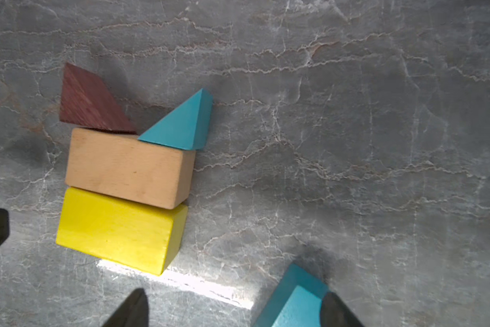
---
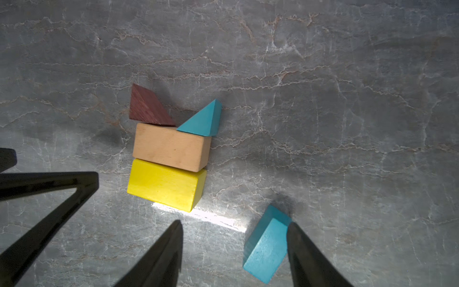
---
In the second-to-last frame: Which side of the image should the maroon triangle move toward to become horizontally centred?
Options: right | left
right
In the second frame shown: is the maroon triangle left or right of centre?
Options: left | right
left
